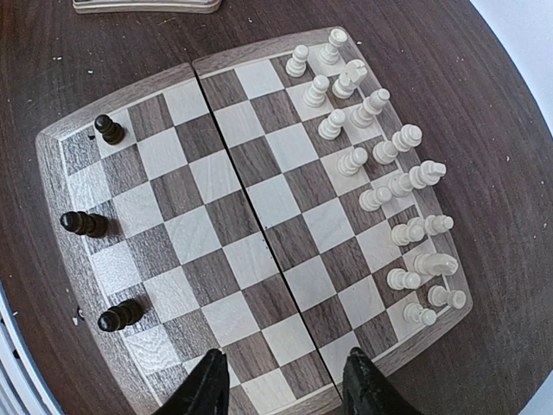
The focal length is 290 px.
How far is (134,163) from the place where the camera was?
18.6cm

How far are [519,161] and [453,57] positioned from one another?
15.6 cm

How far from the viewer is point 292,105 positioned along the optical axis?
0.696 feet

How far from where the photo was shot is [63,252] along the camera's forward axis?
0.168 metres

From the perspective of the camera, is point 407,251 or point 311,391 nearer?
point 311,391

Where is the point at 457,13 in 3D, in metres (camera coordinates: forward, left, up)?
(0.314, -0.260, 0.283)

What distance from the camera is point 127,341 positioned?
0.546 ft

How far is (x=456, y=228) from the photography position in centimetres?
25.0

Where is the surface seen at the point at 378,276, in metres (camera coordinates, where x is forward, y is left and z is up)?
(0.202, -0.071, -0.052)

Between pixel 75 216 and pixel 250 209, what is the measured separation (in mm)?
112

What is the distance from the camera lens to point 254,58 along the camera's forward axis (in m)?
0.213

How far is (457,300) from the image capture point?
18.1 centimetres

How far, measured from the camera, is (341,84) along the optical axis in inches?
8.04

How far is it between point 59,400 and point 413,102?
0.439m

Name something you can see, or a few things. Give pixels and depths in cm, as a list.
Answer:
- board (259, 207): 19.5 cm

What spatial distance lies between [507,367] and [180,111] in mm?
434

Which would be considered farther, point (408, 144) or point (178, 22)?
point (178, 22)

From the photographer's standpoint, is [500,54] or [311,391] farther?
[500,54]
